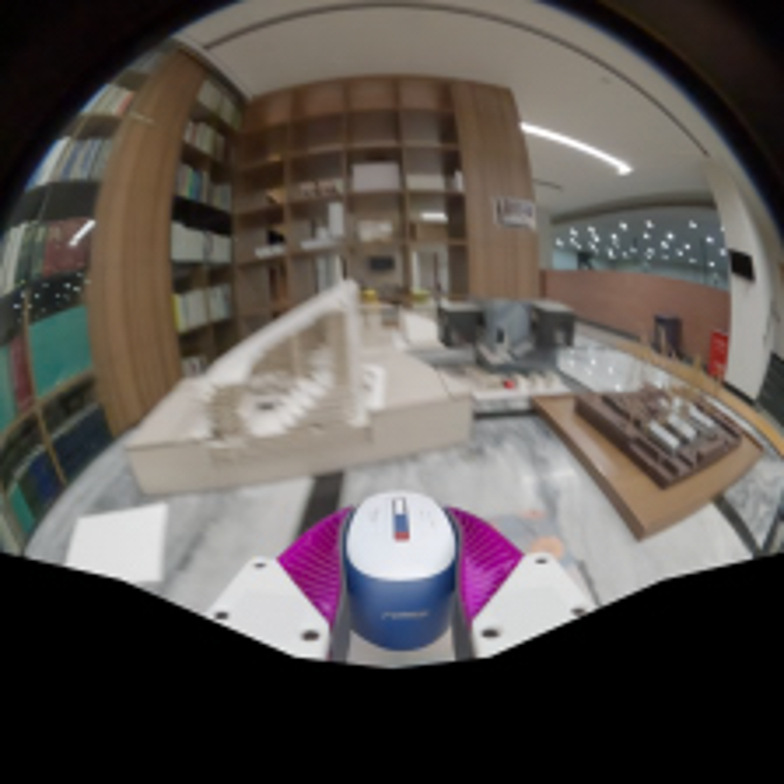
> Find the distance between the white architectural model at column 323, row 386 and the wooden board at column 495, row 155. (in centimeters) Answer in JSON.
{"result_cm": 310.4}
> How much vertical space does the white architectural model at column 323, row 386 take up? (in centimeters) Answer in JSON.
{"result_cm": 22.8}
